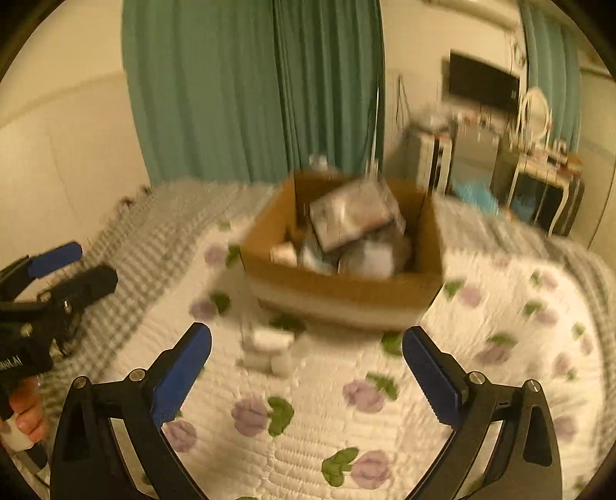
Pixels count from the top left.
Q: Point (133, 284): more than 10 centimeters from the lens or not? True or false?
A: True.
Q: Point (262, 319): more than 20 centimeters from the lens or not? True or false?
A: True.
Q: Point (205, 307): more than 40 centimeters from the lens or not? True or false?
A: False.
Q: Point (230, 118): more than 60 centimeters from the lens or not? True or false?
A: True.
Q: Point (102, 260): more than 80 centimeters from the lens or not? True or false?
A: False.
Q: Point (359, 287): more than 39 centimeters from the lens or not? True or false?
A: False.
